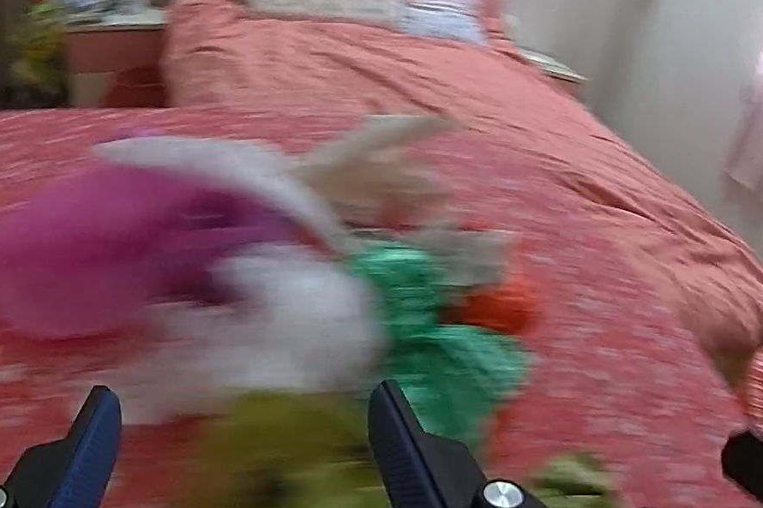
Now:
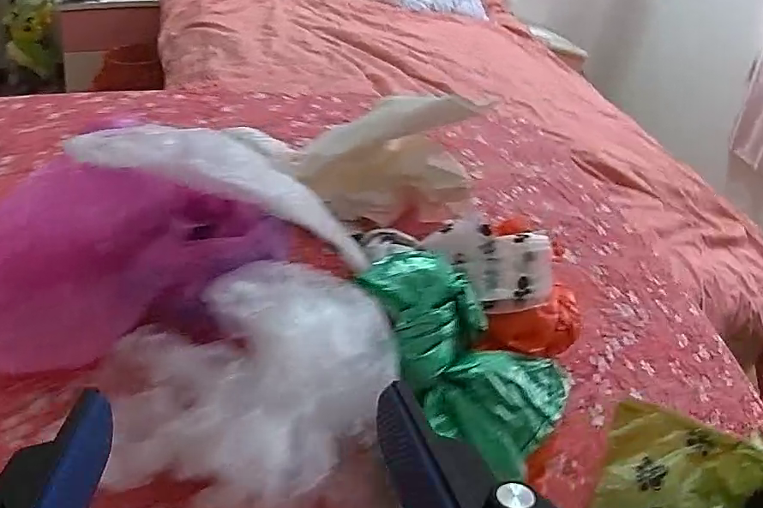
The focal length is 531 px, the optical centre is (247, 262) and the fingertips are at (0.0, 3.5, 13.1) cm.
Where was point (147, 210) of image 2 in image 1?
[167, 205]
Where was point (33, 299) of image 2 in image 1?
[68, 277]
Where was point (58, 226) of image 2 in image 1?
[90, 217]
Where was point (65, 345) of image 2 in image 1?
[95, 315]
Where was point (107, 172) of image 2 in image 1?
[133, 172]
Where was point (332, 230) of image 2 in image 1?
[323, 224]
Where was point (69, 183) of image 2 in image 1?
[98, 182]
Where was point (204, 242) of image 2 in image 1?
[216, 231]
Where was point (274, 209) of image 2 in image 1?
[277, 205]
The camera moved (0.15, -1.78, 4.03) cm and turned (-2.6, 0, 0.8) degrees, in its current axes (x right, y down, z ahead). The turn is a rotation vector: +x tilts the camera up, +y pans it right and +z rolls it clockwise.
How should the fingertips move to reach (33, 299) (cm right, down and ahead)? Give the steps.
In image 1: (68, 277)
Lens distortion: small
Corrected for the turn = (68, 277) rotated by (2.6, 0, -0.8) degrees = (68, 255)
Disparity in y = 255 - 299 = -44 px
Pixels from centre = 255 - 262 = -7 px
Depth = (focal length * move down - pixels from centre * move ahead) / disparity = (531 * (-1.78) - (-7) * 4.03) / (-44) = (-945.18 - (-28.21)) / (-44) = -916.97 / (-44) = 20.8 cm
Right of the camera ~ -8.9 cm
Down from the camera ~ 1.5 cm
From the fingertips = (right, down, depth) - fingertips = (-8.9, 1.5, 20.8) - (0.0, 3.5, 13.1) = (-8.9, -2.0, 7.7) cm
Is that point where the fingertips would close? no
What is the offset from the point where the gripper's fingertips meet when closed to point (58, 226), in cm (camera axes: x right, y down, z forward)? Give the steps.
In image 1: (90, 217)
Lens distortion: too large to triangulate
Depth by eye ~ 21.0 cm
Right of the camera ~ -7.8 cm
Down from the camera ~ -1.5 cm
From the fingertips = (right, down, depth) - fingertips = (-7.8, -1.5, 21.0) - (0.0, 3.5, 13.1) = (-7.8, -5.0, 7.9) cm
Is that point where the fingertips would close? no
